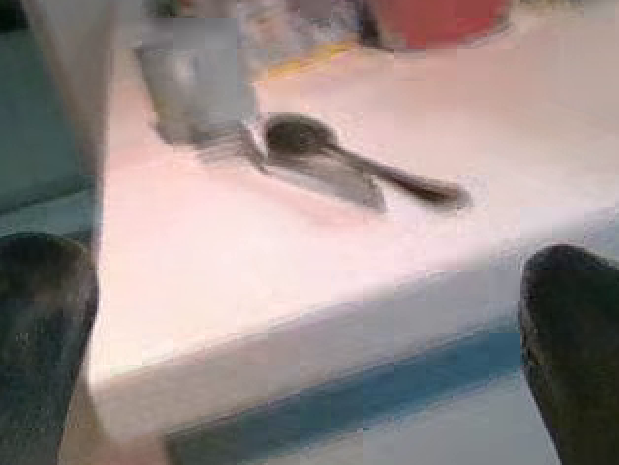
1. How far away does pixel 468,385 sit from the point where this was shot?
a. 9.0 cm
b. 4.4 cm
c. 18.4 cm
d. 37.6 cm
d
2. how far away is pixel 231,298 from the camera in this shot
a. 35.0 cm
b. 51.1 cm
a
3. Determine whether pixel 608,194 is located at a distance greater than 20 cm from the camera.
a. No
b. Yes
b
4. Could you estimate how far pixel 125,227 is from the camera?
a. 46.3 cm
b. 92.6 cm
a
